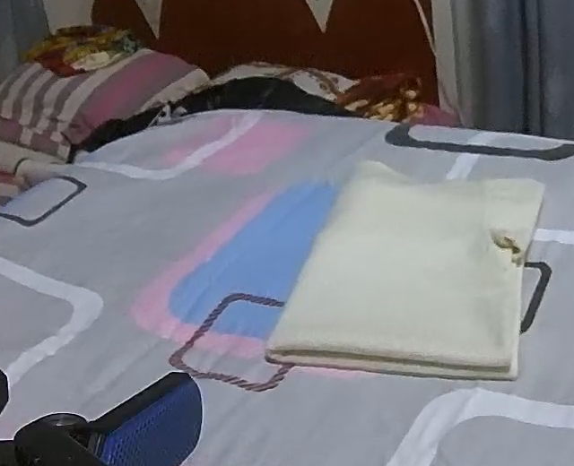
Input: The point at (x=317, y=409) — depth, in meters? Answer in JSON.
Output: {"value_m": 0.42}
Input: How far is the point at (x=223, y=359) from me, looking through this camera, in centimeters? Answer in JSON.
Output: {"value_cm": 49}
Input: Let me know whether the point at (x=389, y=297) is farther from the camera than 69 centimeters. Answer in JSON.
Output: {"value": false}
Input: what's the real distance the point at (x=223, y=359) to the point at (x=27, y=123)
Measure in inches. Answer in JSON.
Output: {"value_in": 69}
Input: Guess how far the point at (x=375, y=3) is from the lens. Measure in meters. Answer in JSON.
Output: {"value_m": 1.75}
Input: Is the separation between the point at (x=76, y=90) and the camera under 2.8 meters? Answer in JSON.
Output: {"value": true}
